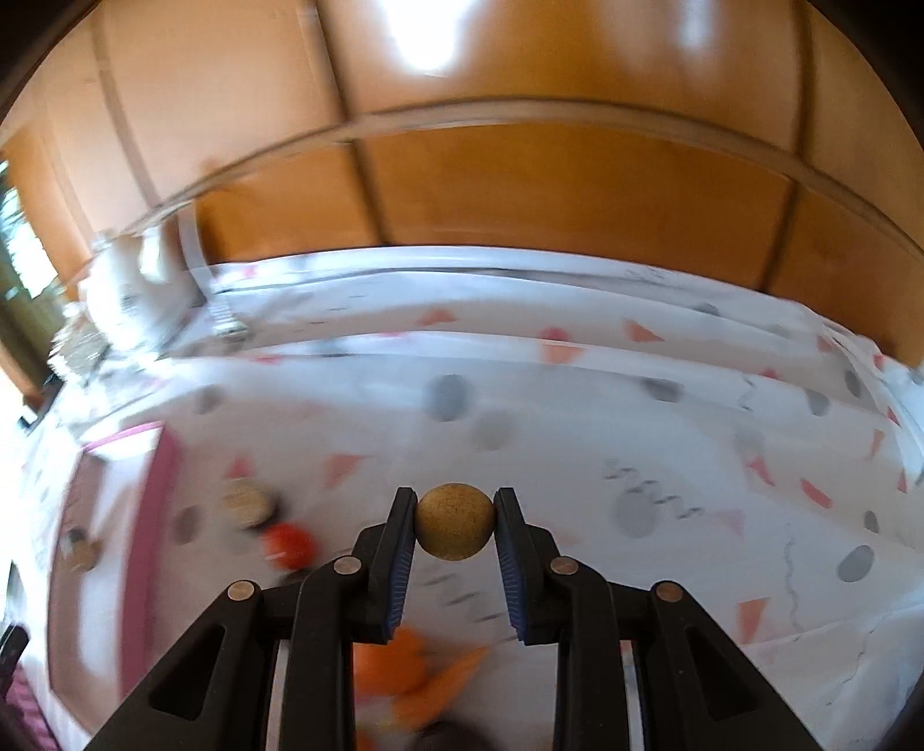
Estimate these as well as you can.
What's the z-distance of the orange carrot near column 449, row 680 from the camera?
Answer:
I'd say 13.0 centimetres.
